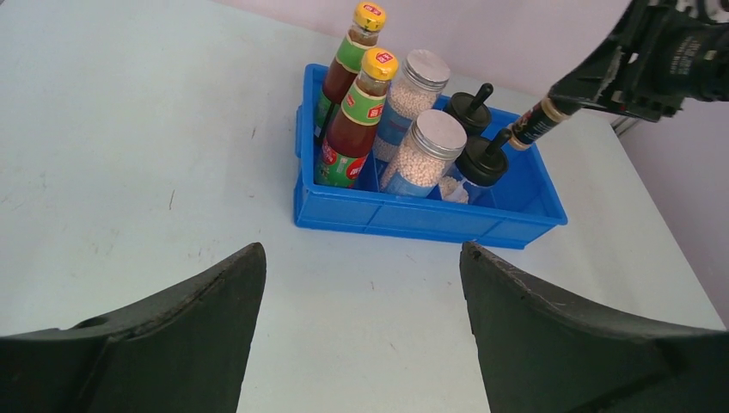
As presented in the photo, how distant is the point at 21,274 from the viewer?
31.6 cm

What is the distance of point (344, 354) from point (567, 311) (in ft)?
1.076

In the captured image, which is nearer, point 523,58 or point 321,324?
point 321,324

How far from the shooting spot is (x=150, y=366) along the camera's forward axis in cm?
6.9

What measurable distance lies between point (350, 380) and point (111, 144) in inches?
14.28

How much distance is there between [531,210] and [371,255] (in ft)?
0.814

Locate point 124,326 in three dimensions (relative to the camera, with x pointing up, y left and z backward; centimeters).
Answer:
(-2.2, 4.6, -6.9)

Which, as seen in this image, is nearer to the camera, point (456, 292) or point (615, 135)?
point (456, 292)

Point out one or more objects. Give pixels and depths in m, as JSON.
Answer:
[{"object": "tiny dark cylindrical vial", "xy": [532, 126], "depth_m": 0.441}]

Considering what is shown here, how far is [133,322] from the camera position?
0.072 m

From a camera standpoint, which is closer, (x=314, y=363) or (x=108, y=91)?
(x=314, y=363)

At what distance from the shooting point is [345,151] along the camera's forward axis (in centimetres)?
39.3

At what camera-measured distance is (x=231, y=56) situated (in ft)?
1.788

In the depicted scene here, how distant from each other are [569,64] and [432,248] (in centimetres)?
53.8

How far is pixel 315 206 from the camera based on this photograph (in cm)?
39.7

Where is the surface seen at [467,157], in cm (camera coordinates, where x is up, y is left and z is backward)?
(5.9, -11.8, -43.2)

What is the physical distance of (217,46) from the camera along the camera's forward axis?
1.788ft

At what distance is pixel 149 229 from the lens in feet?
1.221
